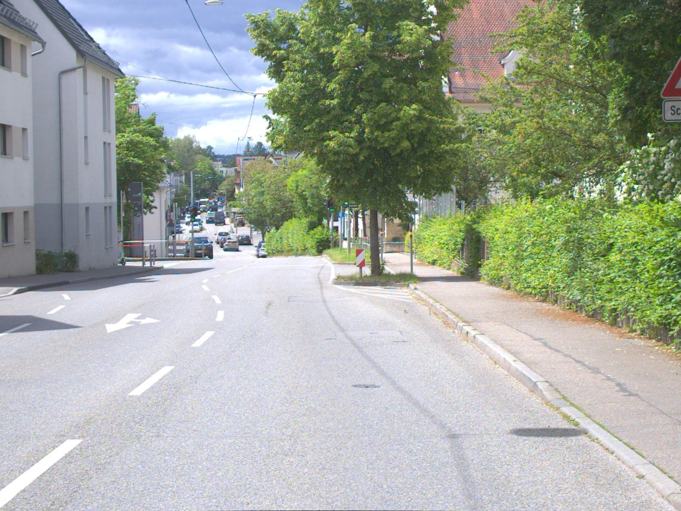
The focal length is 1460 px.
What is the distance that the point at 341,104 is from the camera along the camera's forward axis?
4056 centimetres

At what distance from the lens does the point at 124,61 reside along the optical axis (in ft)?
212

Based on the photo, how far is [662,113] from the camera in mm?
13689

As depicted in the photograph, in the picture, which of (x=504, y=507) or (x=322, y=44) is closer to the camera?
(x=504, y=507)

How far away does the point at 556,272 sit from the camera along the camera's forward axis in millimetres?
26025

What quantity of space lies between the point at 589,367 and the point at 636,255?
487 cm

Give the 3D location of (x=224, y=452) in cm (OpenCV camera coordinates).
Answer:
(-81, 137, 1025)

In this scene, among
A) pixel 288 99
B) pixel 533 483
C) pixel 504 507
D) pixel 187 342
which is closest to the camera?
pixel 504 507

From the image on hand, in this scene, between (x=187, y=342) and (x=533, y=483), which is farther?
(x=187, y=342)

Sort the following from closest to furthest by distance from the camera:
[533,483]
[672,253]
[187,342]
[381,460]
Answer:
[533,483]
[381,460]
[672,253]
[187,342]

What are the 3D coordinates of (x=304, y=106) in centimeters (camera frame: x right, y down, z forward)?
(-100, -414, 4069)

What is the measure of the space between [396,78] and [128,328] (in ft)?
63.9

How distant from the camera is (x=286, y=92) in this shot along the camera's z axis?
4062 centimetres

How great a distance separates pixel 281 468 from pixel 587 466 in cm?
200

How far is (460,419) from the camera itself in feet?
39.0

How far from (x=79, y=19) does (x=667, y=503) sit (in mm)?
55967

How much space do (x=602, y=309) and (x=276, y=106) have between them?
69.1 feet

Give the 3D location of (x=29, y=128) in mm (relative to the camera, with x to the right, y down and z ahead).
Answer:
(-10409, -4206, 48589)

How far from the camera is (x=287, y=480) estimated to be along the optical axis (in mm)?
8962

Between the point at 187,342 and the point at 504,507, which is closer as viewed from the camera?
the point at 504,507

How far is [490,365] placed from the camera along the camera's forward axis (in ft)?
55.0

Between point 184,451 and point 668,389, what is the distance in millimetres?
5015

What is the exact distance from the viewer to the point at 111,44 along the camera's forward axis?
210 ft
